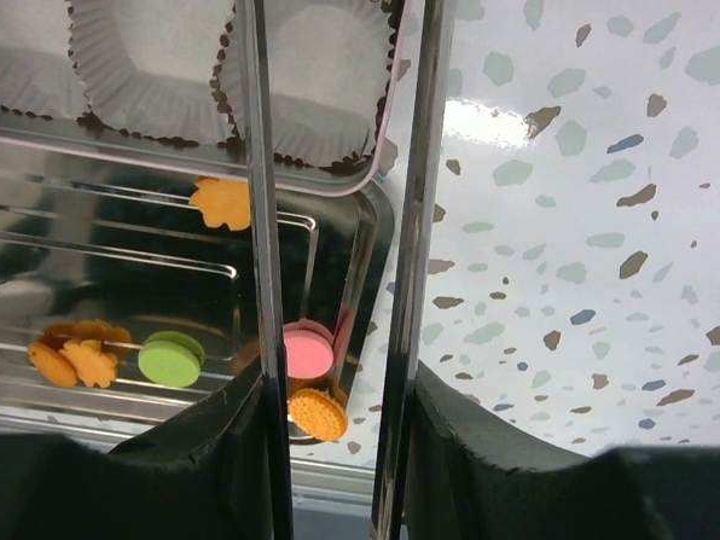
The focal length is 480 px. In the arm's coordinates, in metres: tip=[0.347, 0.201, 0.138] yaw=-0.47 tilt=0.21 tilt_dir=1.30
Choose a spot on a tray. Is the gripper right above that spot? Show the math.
Tray: pixel (58, 236)
Where the gripper would land: (350, 179)
Offset right in the image: about -0.174 m
Offset up in the image: about -0.040 m
Image right, in the arm's axes = (cos(yaw), sin(yaw)) = (cos(-0.47), sin(-0.47)) = (0.892, -0.453)
Image up, in the arm's axes = (-sin(yaw), cos(yaw)) = (0.453, 0.892)
Move = offset right * image right + offset up * image up = -0.174 * (0.892, -0.453) + (-0.040) * (0.453, 0.892) = (-0.173, 0.043) m
Target = tip + move = (0.347, 0.201) + (-0.173, 0.043) = (0.174, 0.244) m
Length of the move = sqrt((-0.173)^2 + 0.043^2) = 0.178 m
Lined up (within 0.02 m)? 0.178 >= 0.02, so no
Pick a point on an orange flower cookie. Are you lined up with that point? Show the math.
Orange flower cookie: pixel (315, 411)
Where the gripper would land: (350, 179)
Offset right in the image: about -0.023 m
Offset up in the image: about -0.181 m
Image right, in the arm's axes = (cos(yaw), sin(yaw)) = (cos(-0.47), sin(-0.47)) = (0.892, -0.453)
Image up, in the arm's axes = (-sin(yaw), cos(yaw)) = (0.453, 0.892)
Move = offset right * image right + offset up * image up = -0.023 * (0.892, -0.453) + (-0.181) * (0.453, 0.892) = (-0.103, -0.151) m
Target = tip + move = (0.347, 0.201) + (-0.103, -0.151) = (0.244, 0.050) m
Length of the move = sqrt((-0.103)^2 + (-0.151)^2) = 0.183 m
Lined up (within 0.02 m)? 0.183 >= 0.02, so no
